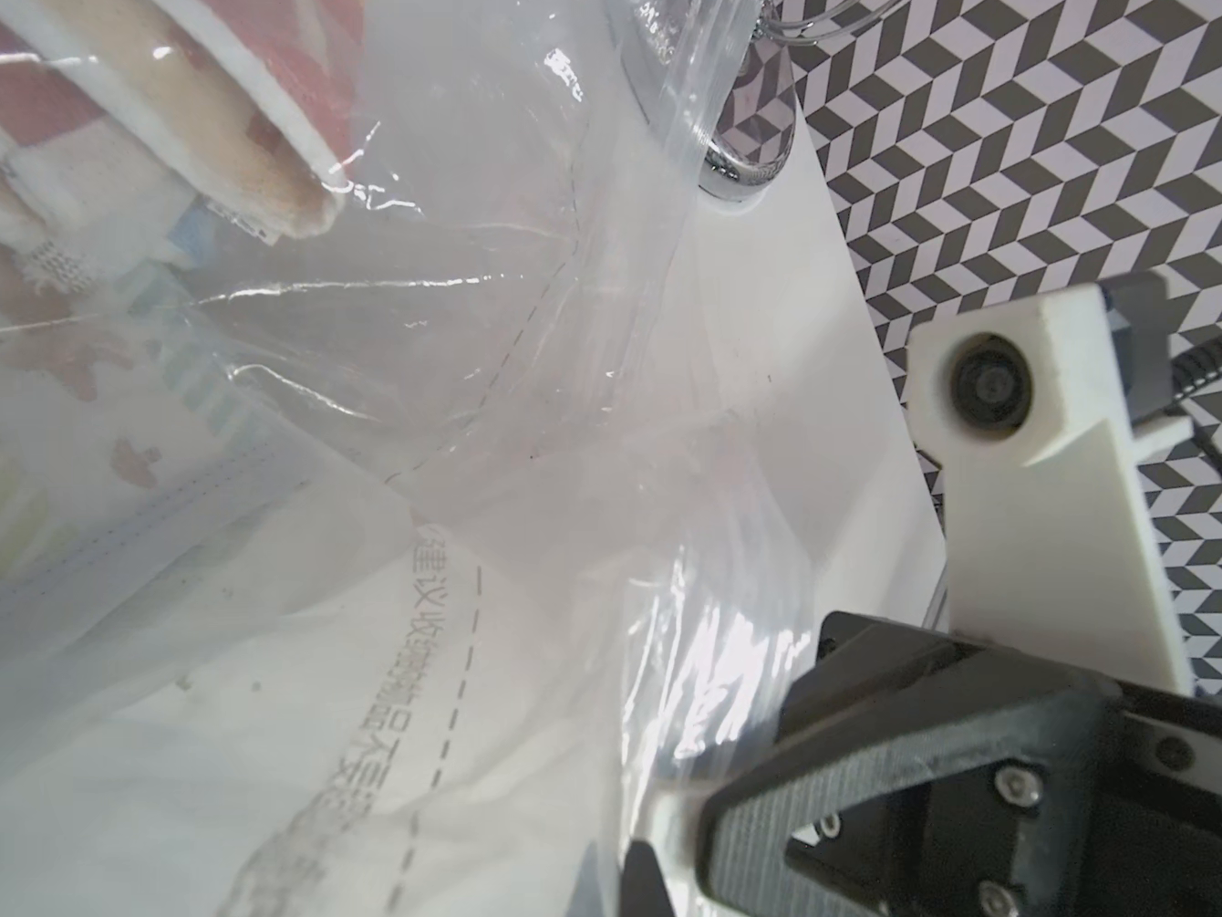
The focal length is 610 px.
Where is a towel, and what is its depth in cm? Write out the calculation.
Position in the image: (87, 18)
Endpoints: (92, 97), (163, 12)
Size in pixels = √((163 − 92)² + (97 − 12)²) = 111 px
Real size ≈ 2.3 cm
Distance = focal length × real size ÷ size in pixels = 610 × 2.3 ÷ 111 = 12.6 cm
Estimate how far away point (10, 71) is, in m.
0.123
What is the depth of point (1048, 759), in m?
0.108
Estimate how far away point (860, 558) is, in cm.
47.0
